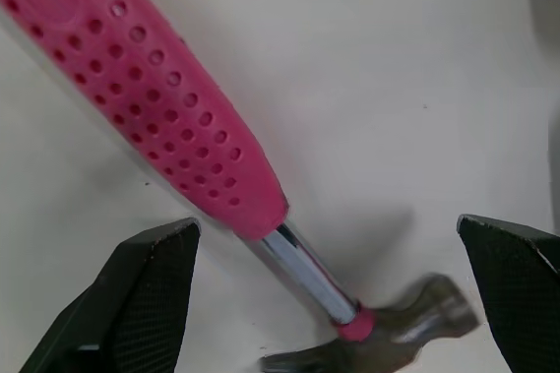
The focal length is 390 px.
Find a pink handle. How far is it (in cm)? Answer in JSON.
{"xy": [85, 11], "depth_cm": 6.5}
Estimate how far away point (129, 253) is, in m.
0.073
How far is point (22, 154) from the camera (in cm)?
8.4
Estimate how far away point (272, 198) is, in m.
0.088
